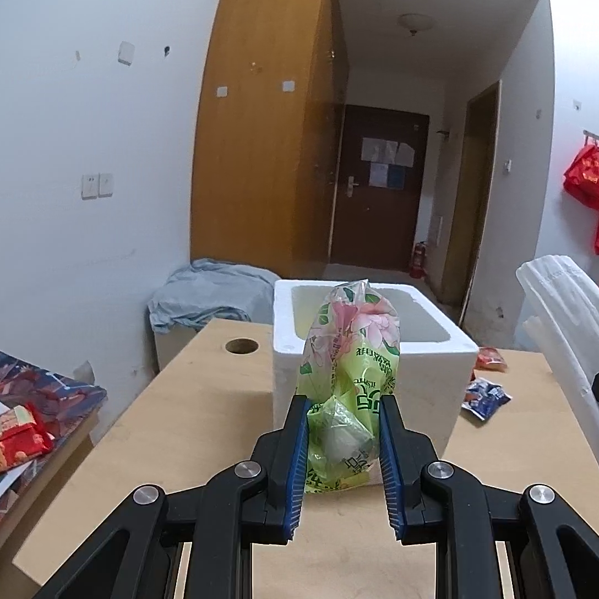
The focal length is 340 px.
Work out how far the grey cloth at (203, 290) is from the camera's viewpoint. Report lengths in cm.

The camera is 145.9 centimeters from the grey cloth at (203, 290).

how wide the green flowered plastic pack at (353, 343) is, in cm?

It's about 3.4 centimeters across.

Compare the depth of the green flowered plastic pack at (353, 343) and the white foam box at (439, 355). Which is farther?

The more distant is the white foam box.

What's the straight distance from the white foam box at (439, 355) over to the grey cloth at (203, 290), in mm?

Roughly 1396 millimeters in a straight line.

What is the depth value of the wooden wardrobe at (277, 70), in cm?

136.1 centimeters from the camera.

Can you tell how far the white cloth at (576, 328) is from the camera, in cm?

About 15.2 centimeters.

